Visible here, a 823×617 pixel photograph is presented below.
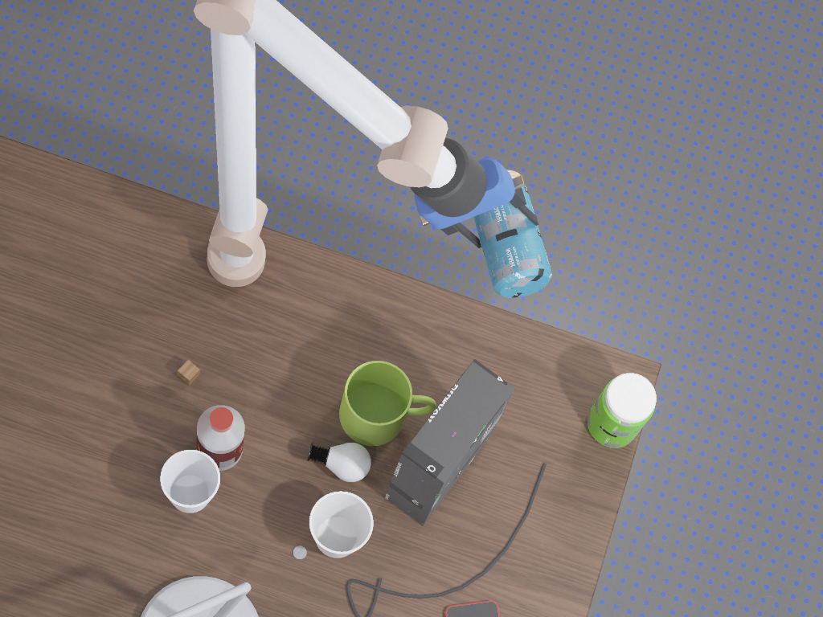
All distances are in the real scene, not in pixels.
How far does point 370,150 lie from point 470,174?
1383 mm

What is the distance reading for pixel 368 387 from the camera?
2649 millimetres

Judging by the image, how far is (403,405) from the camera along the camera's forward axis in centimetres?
262.5

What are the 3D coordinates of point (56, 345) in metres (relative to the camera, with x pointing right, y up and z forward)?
(-0.479, -0.049, 2.626)

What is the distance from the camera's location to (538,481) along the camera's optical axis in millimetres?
2629

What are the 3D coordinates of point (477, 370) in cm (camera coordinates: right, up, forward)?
(8.2, -7.8, 244.0)

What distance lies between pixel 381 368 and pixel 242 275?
0.24 m

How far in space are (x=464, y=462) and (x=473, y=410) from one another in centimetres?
9.6

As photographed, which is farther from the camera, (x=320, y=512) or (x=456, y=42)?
(x=456, y=42)

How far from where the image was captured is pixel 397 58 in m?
3.59

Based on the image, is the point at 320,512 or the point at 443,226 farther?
the point at 320,512

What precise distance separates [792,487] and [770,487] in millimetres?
40

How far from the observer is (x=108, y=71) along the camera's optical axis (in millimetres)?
3513

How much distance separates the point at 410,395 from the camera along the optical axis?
2.55 meters

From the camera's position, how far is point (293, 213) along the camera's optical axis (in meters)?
3.46

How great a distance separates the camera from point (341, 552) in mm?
2491

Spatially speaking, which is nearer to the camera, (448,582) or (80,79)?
(448,582)
